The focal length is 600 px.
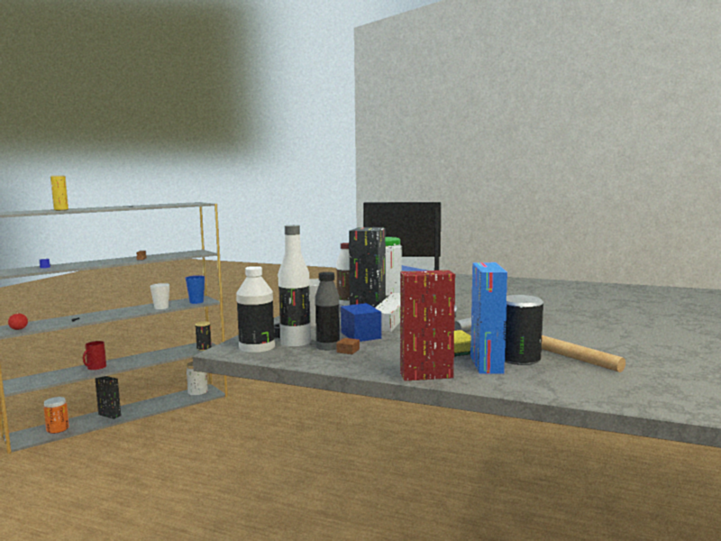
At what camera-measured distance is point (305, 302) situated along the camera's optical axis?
1.149 m

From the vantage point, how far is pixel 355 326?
1169 millimetres

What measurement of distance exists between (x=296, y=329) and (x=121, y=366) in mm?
1643

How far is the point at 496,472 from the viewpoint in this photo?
2062mm

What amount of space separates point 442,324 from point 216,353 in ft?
1.441

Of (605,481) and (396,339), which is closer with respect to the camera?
(396,339)

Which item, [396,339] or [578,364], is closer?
[578,364]

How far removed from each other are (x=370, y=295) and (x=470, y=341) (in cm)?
35.3

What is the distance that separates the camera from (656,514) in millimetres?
1810

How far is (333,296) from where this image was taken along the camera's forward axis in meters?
1.111

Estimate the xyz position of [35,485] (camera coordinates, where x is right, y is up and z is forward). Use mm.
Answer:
(-1097, -726, 2015)

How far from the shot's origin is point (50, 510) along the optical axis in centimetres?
186.6

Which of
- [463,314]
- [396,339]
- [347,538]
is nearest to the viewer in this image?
[396,339]

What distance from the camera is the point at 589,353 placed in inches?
40.34

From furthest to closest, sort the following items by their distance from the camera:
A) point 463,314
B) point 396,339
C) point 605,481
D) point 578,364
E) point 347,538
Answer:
1. point 605,481
2. point 347,538
3. point 463,314
4. point 396,339
5. point 578,364

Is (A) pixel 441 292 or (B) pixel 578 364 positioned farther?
(B) pixel 578 364

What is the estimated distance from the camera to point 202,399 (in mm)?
2707

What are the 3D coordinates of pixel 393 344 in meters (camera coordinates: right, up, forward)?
(0.064, -0.144, 1.156)

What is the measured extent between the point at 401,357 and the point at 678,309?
801 millimetres

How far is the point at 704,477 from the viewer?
201.7 centimetres

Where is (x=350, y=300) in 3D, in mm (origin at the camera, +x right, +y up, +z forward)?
(-24, -71, 1401)

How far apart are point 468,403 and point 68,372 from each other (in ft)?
6.729

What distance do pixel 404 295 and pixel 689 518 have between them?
1433mm
